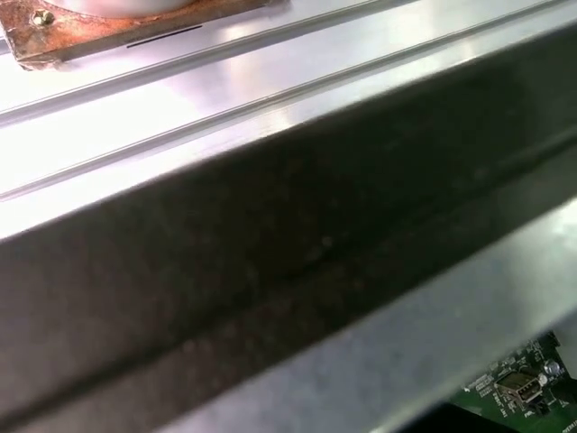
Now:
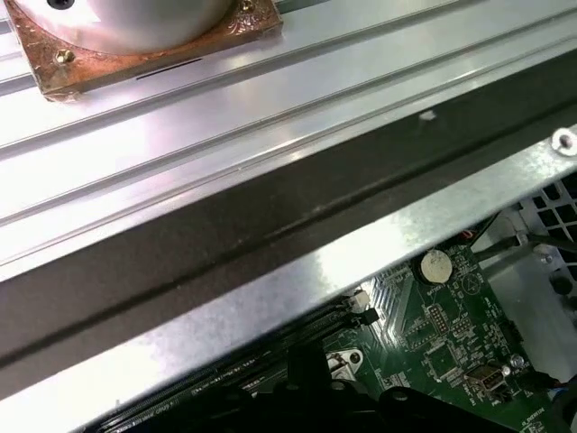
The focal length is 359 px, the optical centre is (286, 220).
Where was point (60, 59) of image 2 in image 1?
[38, 20]
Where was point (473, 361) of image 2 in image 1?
[504, 367]
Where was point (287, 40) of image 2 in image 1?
[297, 7]
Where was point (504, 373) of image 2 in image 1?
[541, 383]
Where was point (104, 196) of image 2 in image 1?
[90, 180]
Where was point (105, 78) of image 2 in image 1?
[92, 44]
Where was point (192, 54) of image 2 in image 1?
[191, 20]
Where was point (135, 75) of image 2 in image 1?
[126, 42]
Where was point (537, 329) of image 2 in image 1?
[570, 331]
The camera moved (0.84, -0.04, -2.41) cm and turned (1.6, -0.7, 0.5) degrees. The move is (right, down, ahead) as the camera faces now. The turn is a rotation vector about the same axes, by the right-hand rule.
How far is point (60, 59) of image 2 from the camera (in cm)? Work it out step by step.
In image 1: (38, 20)
Lens distortion: small
Corrected for the turn = (38, 20) rotated by (-1.6, 0.7, -0.5) degrees = (46, 37)
Parallax in y = 37 − 59 = -22 px
Pixels from centre = 37 − 220 = -183 px
Depth = (focal length × move down − pixels from centre × move ahead) ÷ parallax = (359 × (-0.04) − (-183) × (-2.41)) ÷ (-22) = (-14.36 − 441.03) ÷ (-22) = -455.39 ÷ (-22) = 20.7 cm
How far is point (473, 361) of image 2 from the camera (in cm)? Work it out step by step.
In image 1: (504, 367)
Lens distortion: small
Corrected for the turn = (504, 367) rotated by (-1.6, 0.7, -0.5) degrees = (514, 378)
Parallax in x = 514 − 473 = 41 px
Pixels from centre = 514 − 286 = 228 px
Depth = (focal length × move right − pixels from centre × move ahead) ÷ parallax = (359 × 0.84 − 228 × (-2.41)) ÷ 41 = (301.56 − (-549.48)) ÷ 41 = 851.04 ÷ 41 = 20.8 cm
